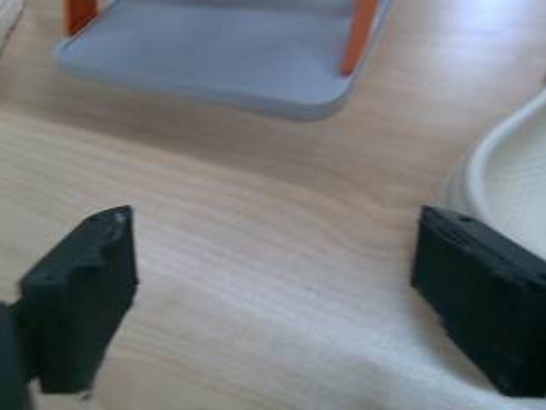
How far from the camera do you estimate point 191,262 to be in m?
0.175

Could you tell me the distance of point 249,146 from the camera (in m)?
0.216

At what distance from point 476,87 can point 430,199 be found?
90 mm

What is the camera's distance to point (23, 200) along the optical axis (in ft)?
0.683

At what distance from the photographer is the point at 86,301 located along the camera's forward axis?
0.067m

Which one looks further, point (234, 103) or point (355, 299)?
point (234, 103)

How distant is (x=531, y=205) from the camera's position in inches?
7.01

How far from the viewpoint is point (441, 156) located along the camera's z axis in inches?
7.86

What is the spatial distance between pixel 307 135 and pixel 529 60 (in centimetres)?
14.4

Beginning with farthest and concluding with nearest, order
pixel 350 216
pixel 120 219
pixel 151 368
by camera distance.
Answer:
1. pixel 350 216
2. pixel 151 368
3. pixel 120 219

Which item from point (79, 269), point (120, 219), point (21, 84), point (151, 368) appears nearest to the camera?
point (79, 269)

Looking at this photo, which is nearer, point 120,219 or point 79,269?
point 79,269

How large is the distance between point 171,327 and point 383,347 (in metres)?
0.087

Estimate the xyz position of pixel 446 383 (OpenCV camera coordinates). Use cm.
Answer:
(6.2, 6.4, 13.8)

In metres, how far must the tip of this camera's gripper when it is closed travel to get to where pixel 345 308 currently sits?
0.064

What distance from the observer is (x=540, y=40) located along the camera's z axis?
0.248 meters

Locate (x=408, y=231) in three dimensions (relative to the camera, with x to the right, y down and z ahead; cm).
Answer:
(6.2, 1.2, 17.5)

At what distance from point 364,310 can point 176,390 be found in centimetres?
8.2

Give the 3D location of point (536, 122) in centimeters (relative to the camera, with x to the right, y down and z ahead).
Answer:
(13.5, -4.3, 20.2)

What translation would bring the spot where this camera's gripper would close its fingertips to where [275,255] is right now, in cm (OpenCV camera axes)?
(0.2, 1.5, 6.1)

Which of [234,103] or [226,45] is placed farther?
[226,45]

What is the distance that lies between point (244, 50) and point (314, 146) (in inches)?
3.92

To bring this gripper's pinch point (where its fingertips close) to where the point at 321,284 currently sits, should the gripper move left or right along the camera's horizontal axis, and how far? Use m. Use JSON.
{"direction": "right", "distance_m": 0.022}

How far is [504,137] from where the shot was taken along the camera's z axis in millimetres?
195

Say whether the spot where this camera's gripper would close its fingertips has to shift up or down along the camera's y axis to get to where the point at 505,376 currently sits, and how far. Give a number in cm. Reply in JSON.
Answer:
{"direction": "down", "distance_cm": 2.3}

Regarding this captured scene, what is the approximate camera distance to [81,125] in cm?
24.2

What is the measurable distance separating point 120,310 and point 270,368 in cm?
8.3
